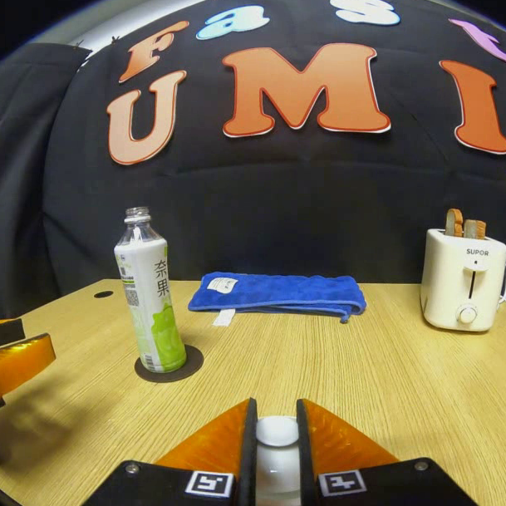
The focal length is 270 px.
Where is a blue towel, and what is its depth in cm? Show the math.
Pixel: (232, 291)
Endpoints: (194, 295), (364, 300)
Size in pixels = sqrt((364 - 194)^2 + (300 - 295)^2) = 170 px
Real size: about 34.3 cm
Distance from the camera = focal length * real size / size in pixels = 270 * 34.3 / 170 = 54.5 cm
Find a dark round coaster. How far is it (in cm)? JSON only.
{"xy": [194, 357], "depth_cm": 32.4}
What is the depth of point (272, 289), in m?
0.529
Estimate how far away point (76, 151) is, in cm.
61.9
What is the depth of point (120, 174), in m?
0.633
